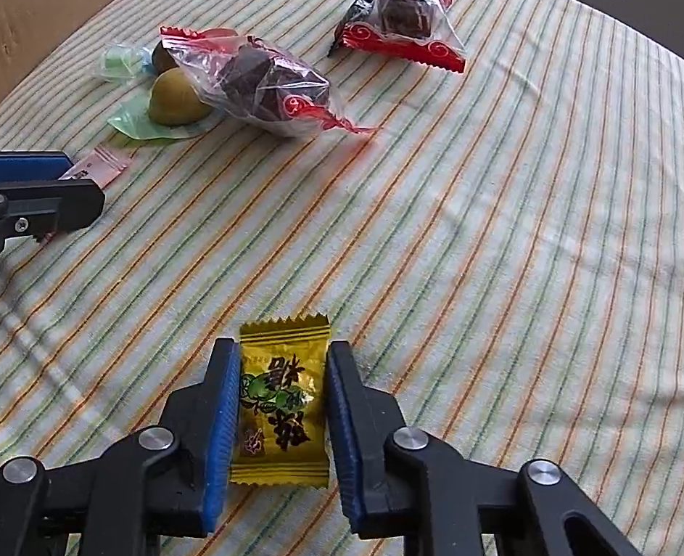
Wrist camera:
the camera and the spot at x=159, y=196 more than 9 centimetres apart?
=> yes
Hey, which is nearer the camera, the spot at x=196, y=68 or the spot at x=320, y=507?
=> the spot at x=320, y=507
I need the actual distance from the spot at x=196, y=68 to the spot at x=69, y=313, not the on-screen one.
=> 10.2 centimetres
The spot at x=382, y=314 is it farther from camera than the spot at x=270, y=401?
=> yes
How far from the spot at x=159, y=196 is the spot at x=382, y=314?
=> 9.0 centimetres
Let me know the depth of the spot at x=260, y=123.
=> 15.4 centimetres
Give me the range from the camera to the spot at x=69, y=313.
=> 12.9 centimetres
